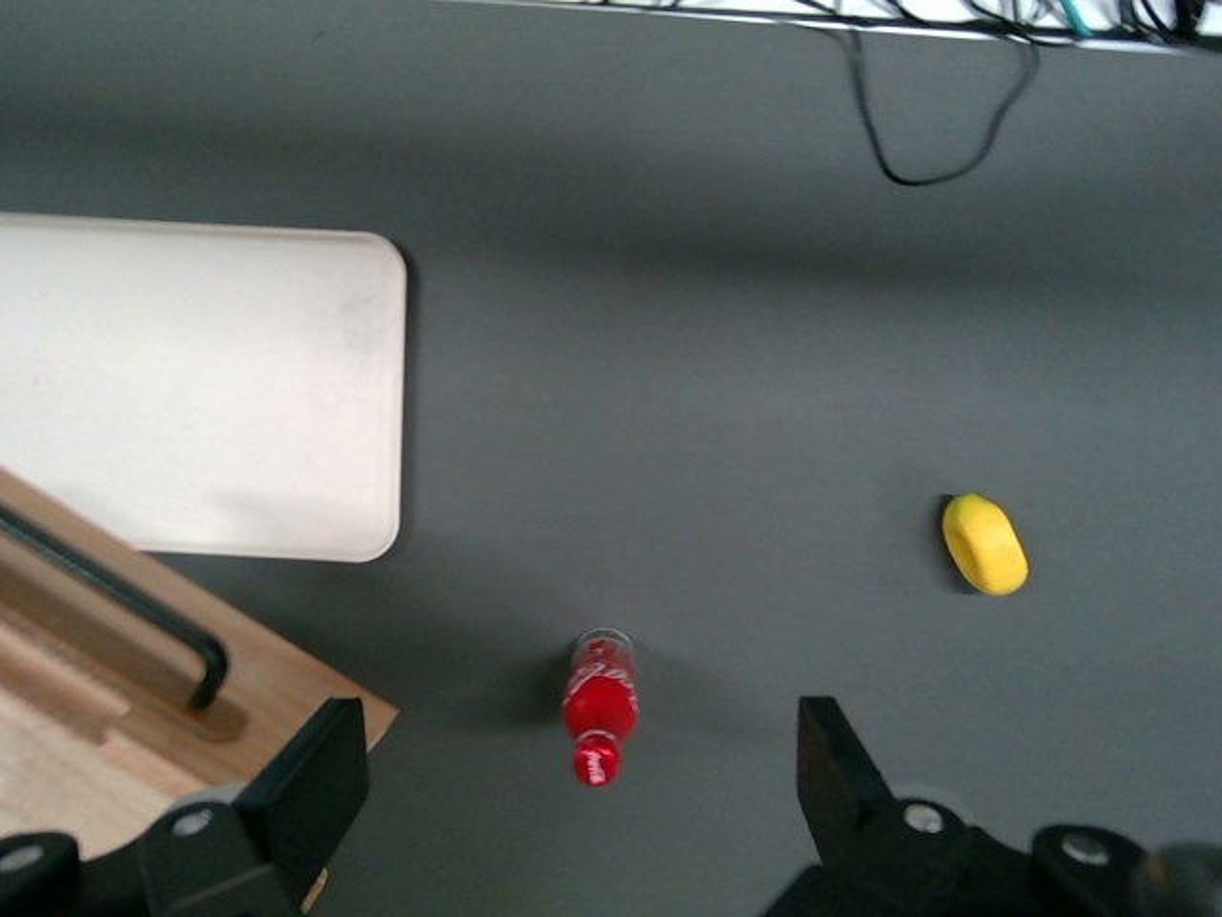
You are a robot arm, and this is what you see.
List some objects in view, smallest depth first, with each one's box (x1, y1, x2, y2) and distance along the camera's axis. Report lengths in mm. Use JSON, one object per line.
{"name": "red soda bottle", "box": [561, 629, 638, 787], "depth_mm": 499}
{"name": "yellow mango", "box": [941, 493, 1029, 596], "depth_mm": 569}
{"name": "white tray", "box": [0, 214, 407, 562], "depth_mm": 608}

